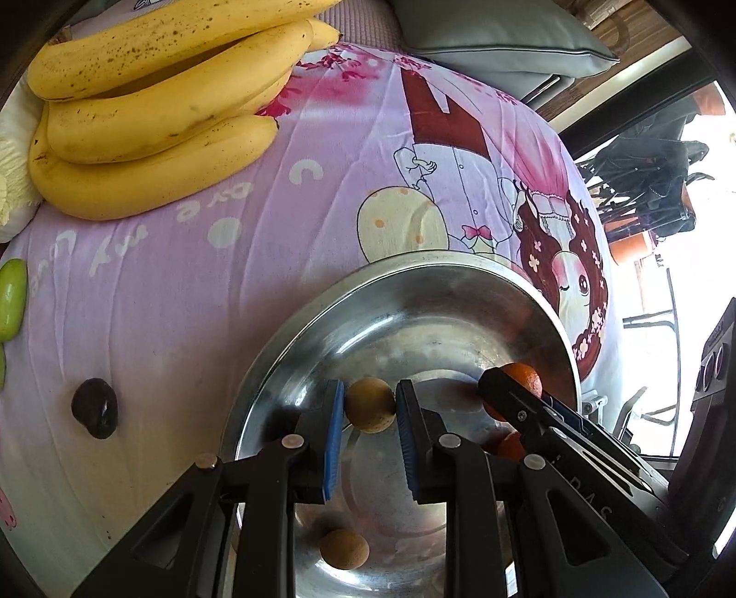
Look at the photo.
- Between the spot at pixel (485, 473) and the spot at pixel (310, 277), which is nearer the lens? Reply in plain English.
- Pretty sure it's the spot at pixel (485, 473).
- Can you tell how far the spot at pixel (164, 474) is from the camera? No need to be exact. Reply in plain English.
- About 10 cm.
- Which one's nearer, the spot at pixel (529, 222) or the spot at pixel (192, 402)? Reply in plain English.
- That's the spot at pixel (192, 402).
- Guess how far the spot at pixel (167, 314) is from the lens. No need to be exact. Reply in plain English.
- 12 cm or so.
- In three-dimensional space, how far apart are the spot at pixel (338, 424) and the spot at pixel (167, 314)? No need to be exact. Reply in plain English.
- About 10 cm apart.
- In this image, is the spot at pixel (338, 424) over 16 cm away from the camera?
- no
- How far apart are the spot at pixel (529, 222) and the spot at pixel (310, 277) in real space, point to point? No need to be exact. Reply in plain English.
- My estimate is 19 cm.
